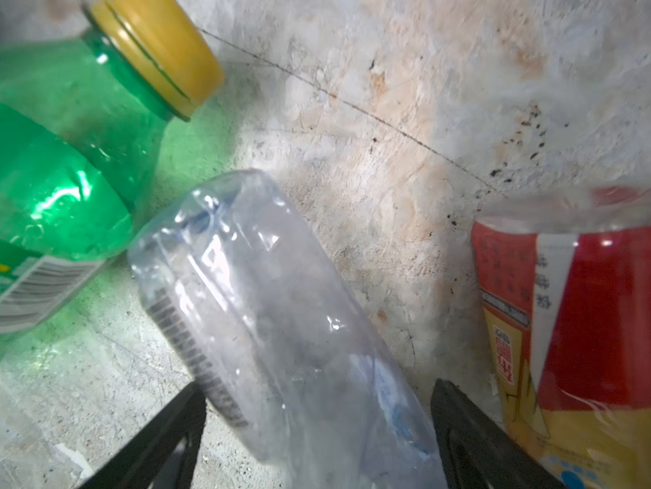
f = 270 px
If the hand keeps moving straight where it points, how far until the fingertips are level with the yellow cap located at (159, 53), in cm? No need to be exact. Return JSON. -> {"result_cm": 2}
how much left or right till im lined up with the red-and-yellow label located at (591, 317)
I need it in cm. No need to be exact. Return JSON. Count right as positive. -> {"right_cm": 8}
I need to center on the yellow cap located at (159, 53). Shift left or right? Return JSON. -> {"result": "left"}
